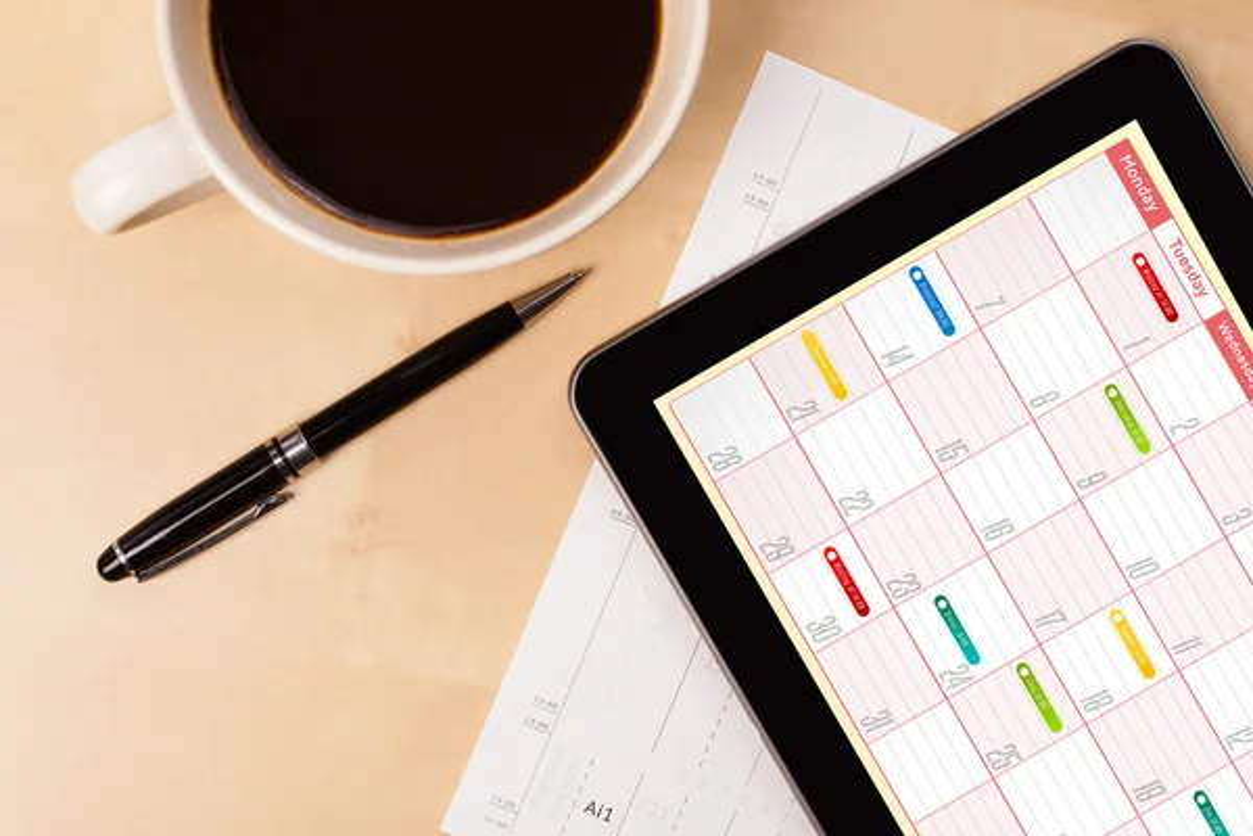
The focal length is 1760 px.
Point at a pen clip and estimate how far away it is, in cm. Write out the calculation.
Location: (218, 536)
Edge pixels: (136, 579), (293, 494)
Apparent size = √((293 - 136)² + (579 - 494)²) = 179 px
Physical size ≈ 4.5 cm
Depth = focal length × physical size / apparent size = 1760 × 4.5 / 179 = 44.2 cm
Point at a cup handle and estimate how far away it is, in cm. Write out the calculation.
Location: (143, 178)
Edge pixels: (76, 207), (199, 153)
Apparent size = √((199 - 76)² + (207 - 153)²) = 134 px
Physical size ≈ 2.8 cm
Depth = focal length × physical size / apparent size = 1760 × 2.8 / 134 = 36.8 cm
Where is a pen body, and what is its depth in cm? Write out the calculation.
Location: (408, 381)
Edge pixels: (310, 442), (516, 312)
Apparent size = √((516 - 310)² + (442 - 312)²) = 244 px
Physical size ≈ 6.0 cm
Depth = focal length × physical size / apparent size = 1760 × 6.0 / 244 = 43.3 cm
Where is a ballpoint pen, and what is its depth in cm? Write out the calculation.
Location: (310, 446)
Edge pixels: (105, 579), (589, 270)
Apparent size = √((589 - 105)² + (579 - 270)²) = 574 px
Physical size ≈ 14.1 cm
Depth = focal length × physical size / apparent size = 1760 × 14.1 / 574 = 43.2 cm
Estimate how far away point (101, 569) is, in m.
0.435
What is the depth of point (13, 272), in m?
0.438
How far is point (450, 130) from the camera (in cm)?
39.7
